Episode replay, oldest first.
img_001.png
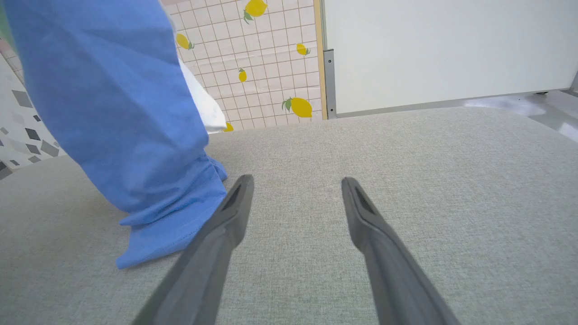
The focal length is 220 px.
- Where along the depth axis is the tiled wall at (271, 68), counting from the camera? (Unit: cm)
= 82.3
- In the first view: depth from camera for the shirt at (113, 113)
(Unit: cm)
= 17.4
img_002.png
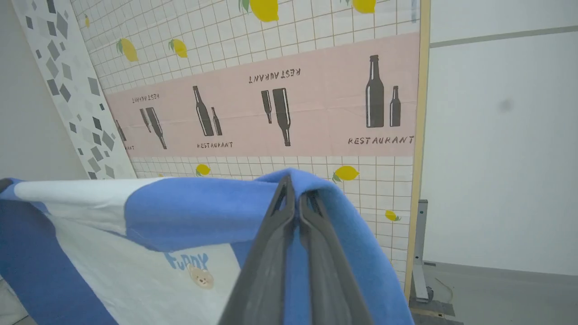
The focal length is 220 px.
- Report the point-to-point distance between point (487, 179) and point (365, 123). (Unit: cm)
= 48.5
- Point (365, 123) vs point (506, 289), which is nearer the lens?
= point (365, 123)
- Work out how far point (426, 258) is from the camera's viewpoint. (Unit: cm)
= 91.0
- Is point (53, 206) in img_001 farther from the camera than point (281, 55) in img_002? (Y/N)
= N
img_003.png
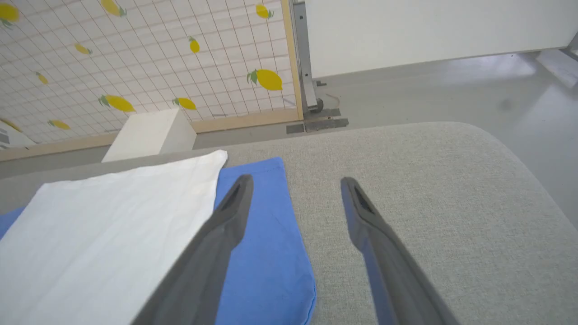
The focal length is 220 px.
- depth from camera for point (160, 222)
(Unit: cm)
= 29.2
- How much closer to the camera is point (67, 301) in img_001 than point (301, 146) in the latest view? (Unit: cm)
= 18.3
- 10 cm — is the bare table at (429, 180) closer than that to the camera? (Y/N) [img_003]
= N
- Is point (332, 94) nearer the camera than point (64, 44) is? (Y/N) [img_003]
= N
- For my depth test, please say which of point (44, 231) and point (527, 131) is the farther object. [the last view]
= point (527, 131)
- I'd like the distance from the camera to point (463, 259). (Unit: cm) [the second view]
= 85.1
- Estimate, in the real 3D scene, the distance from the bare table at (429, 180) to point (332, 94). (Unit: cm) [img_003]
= 81.1
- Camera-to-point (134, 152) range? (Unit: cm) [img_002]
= 108.7
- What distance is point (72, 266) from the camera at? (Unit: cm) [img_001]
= 20.3
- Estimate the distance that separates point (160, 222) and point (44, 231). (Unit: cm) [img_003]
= 19.7
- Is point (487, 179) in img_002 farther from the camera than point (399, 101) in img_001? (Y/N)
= N
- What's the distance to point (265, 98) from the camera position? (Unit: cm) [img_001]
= 89.1
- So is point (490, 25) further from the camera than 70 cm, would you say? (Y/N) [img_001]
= Y
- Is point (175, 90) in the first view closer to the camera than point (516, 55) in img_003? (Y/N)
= Y
